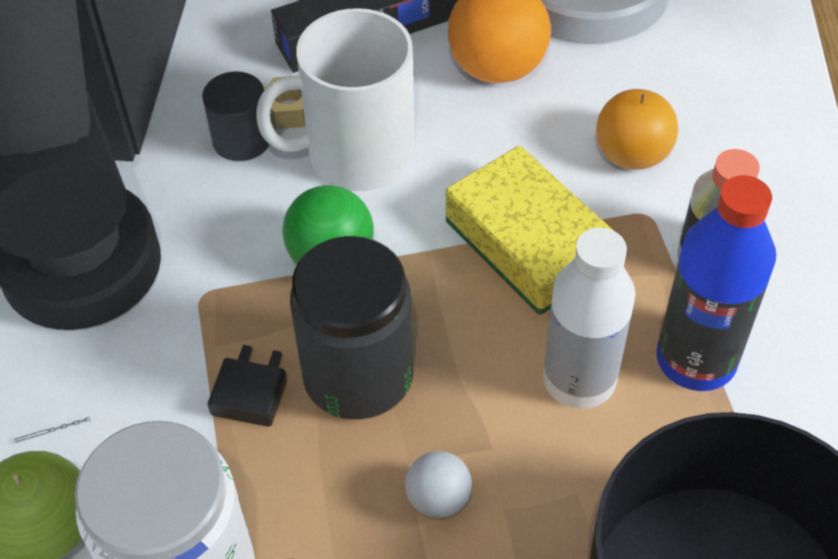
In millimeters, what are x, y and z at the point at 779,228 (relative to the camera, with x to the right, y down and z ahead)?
(273, -39, 961)

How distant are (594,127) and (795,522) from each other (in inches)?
14.28

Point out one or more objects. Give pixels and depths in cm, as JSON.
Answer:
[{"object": "jar", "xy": [353, 327], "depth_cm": 77.6}, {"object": "ball", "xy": [324, 218], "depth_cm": 89.0}]

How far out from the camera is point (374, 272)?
2.620 ft

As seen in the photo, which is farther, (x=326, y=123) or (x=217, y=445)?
(x=326, y=123)

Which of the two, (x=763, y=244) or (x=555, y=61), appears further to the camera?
(x=555, y=61)

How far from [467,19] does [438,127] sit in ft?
0.291

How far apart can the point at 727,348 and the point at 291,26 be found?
44.9cm

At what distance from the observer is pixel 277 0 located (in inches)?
43.97

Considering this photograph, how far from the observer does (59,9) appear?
731 mm

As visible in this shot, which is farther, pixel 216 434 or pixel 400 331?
pixel 216 434

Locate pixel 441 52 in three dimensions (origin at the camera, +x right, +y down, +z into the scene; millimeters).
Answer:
(19, -192, 1076)

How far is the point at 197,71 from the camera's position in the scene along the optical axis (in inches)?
42.01

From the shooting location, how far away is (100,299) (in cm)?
89.3

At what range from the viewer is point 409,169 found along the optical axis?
100.0 cm

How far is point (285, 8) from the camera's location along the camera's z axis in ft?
3.456

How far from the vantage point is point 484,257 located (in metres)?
0.943

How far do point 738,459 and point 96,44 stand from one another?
52.6cm
